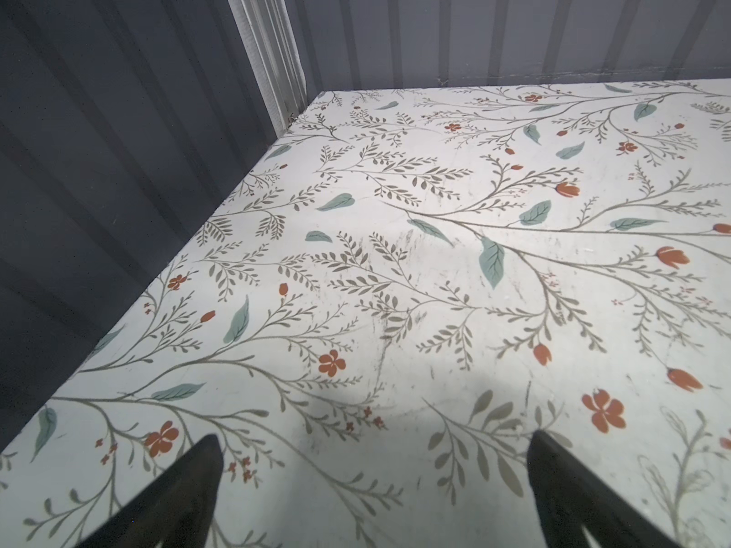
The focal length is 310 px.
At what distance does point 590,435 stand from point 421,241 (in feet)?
0.434

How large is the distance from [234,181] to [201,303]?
21.6cm

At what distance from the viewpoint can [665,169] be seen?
0.218m

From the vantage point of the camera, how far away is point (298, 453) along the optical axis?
5.60 inches

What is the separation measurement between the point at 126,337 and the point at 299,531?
16.1cm

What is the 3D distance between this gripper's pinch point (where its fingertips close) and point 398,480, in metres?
0.047

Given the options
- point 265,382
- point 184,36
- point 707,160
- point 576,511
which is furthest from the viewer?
point 184,36

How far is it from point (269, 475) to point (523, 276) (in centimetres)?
16.5

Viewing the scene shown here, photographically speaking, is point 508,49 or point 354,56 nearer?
point 508,49

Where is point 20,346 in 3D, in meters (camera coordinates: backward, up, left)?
(-0.219, -0.047, 0.239)

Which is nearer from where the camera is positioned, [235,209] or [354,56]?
[235,209]

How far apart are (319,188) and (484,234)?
0.146 m

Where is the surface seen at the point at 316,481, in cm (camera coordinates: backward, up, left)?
(-13.4, -8.4, 2.1)

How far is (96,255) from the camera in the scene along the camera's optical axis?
0.254 meters

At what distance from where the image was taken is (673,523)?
0.107 meters

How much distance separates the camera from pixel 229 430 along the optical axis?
0.154m

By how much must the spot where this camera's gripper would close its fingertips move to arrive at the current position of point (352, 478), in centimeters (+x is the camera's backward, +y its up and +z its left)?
(-3.7, -3.2, 0.8)

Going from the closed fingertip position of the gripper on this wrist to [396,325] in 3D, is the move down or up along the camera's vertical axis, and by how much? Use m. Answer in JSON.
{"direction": "up", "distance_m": 0.023}

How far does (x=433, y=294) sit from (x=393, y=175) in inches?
4.91

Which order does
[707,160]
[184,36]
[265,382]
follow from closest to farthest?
[265,382]
[707,160]
[184,36]

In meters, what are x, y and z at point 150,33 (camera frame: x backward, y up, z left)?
(-0.271, 0.195, 0.185)

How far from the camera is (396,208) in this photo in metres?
0.238

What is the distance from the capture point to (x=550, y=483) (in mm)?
82

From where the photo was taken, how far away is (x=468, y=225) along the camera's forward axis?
21.5 cm

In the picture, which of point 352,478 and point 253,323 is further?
point 253,323

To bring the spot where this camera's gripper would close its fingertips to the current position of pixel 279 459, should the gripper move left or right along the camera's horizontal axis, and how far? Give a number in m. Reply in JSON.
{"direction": "left", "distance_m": 0.041}

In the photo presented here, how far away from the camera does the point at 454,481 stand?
0.126 metres
